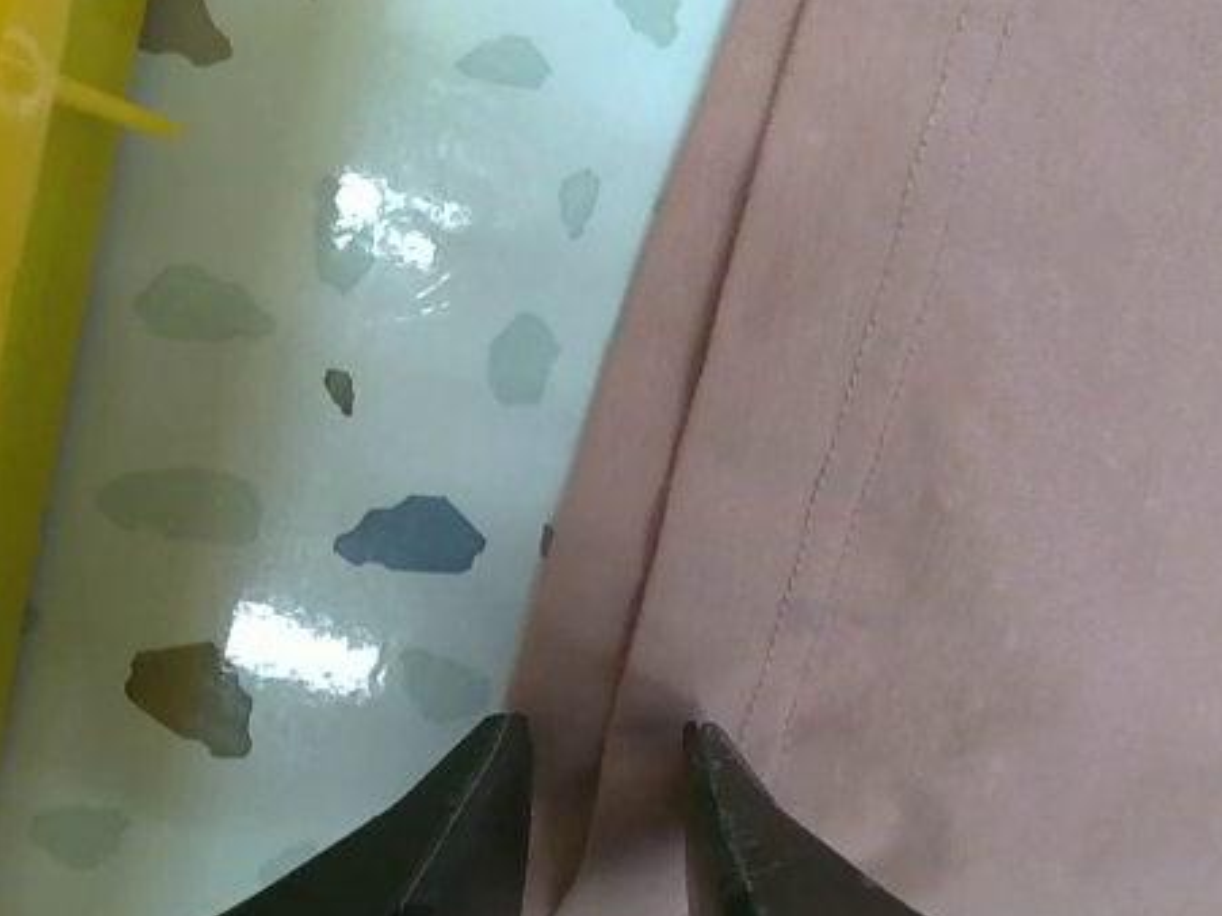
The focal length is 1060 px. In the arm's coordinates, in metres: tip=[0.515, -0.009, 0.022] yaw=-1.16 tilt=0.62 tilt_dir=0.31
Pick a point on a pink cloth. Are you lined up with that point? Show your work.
Pink cloth: pixel (1044, 472)
Where the gripper would land if lowered straight down: (602, 722)
Offset right in the image ≈ 0.063 m
Offset up in the image ≈ 0.037 m
Image right, in the arm's axes = (cos(yaw), sin(yaw)) = (cos(-1.16), sin(-1.16)) = (0.399, -0.917)
Image up, in the arm's axes = (-sin(yaw), cos(yaw)) = (0.917, 0.399)
Move = offset right × image right + offset up × image up = 0.063 × (0.399, -0.917) + 0.037 × (0.917, 0.399) = (0.059, -0.043) m
Goal = tip + move = (0.515, -0.009) + (0.059, -0.043) = (0.574, -0.052) m
Length of the move = √(0.059² + (-0.043)²) = 0.073 m
Lined up (within 0.02 m)? 0.073 ≥ 0.02, so no
